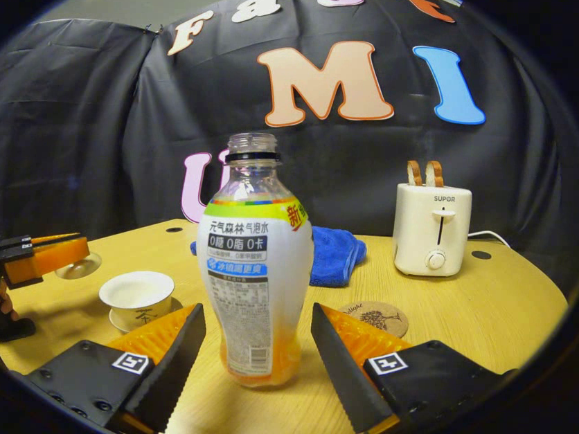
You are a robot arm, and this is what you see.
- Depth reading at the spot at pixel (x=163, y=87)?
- 912 mm.
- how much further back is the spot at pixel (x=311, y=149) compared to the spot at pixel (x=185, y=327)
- 617 mm.
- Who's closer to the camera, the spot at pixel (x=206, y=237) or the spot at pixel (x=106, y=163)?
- The spot at pixel (x=206, y=237).
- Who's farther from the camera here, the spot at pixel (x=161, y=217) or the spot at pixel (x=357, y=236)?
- The spot at pixel (x=161, y=217).
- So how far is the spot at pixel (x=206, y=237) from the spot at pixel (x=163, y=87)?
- 1345 mm.
